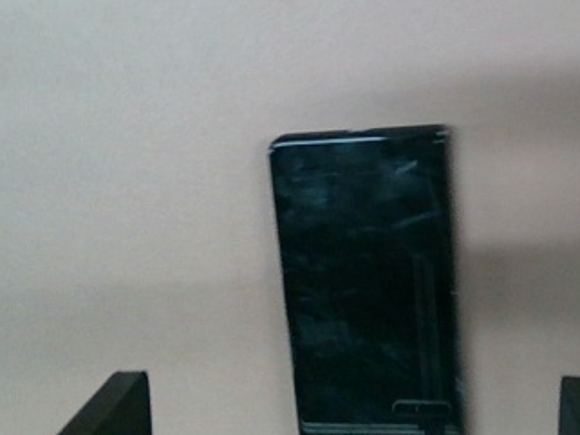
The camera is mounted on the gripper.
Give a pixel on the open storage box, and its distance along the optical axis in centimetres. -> I can't see the open storage box here.
